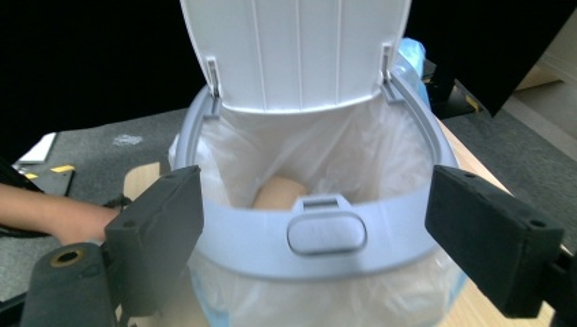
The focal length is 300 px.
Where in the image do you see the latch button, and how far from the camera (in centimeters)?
(327, 232), 15.7 centimeters

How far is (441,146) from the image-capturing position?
19.5 centimetres

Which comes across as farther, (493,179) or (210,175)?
(493,179)

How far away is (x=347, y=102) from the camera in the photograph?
0.899ft

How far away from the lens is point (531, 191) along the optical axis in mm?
1237

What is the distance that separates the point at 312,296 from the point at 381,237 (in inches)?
1.92

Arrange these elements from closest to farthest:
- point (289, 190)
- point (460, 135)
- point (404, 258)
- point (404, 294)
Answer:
point (404, 258) → point (404, 294) → point (289, 190) → point (460, 135)

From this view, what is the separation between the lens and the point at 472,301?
36.0 cm

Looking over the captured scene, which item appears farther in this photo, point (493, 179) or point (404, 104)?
point (493, 179)

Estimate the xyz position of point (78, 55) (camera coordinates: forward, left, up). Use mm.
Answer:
(1203, 858, 447)

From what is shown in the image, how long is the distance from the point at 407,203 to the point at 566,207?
1463mm

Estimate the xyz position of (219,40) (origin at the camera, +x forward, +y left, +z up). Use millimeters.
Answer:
(233, 53, 98)

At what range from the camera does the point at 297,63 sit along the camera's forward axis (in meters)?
0.251

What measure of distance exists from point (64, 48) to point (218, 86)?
4.246 ft

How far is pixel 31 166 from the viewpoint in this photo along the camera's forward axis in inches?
59.27

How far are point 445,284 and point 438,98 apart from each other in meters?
1.694

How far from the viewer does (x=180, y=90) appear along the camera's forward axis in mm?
1478

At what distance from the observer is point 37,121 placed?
136.8 centimetres
